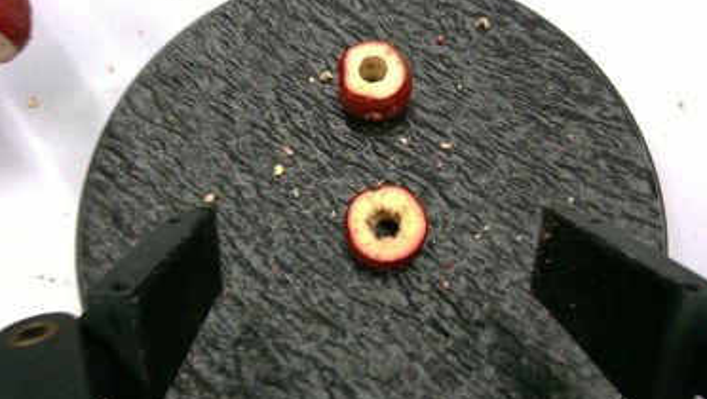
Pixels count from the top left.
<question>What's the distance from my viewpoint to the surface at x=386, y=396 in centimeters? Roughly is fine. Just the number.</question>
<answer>14</answer>
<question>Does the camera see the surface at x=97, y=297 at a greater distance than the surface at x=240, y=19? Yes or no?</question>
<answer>no</answer>
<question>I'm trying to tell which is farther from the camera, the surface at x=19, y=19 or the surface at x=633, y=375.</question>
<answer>surface at x=19, y=19</answer>
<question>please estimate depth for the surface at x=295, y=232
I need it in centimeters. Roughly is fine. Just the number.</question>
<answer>16</answer>
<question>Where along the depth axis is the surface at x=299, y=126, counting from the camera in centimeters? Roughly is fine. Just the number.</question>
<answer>17</answer>
